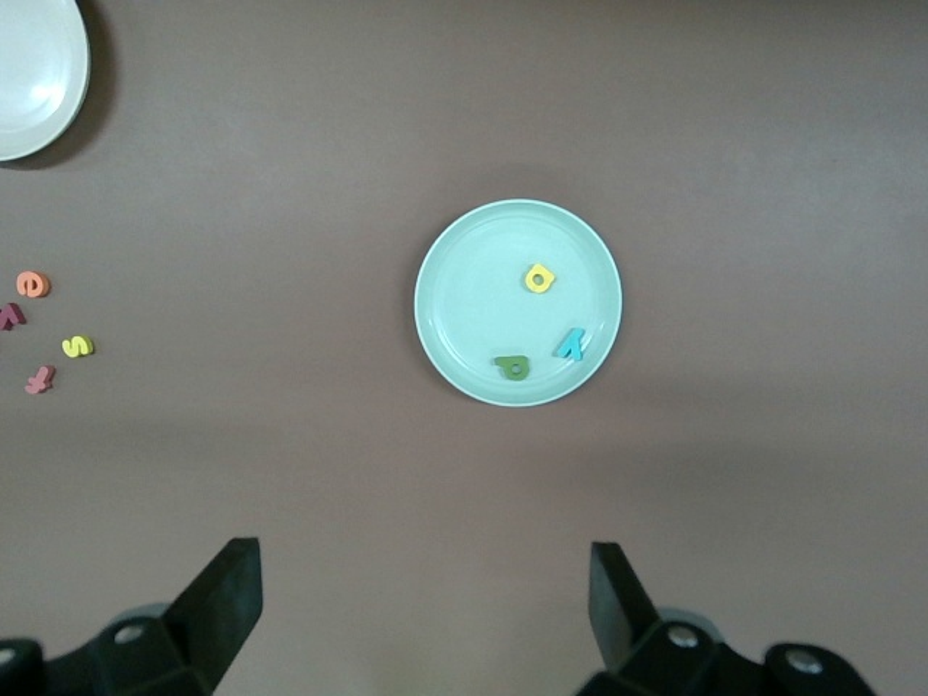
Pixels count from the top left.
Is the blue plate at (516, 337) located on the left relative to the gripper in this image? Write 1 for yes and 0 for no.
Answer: 0
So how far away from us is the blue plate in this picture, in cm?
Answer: 56.2
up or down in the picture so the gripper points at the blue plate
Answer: up
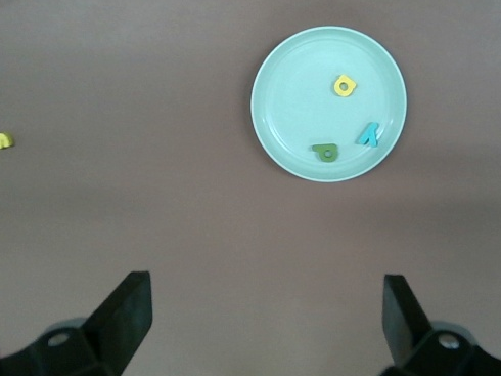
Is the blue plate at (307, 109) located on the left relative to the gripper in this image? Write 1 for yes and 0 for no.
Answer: 0
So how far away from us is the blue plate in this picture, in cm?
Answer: 52.5
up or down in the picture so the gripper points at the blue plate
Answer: up
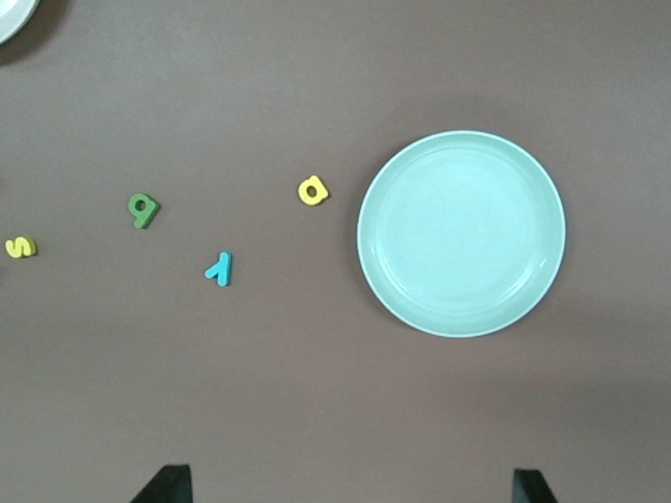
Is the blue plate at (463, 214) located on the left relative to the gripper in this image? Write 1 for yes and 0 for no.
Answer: 0
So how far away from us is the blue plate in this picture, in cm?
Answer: 53.5
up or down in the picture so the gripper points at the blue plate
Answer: up
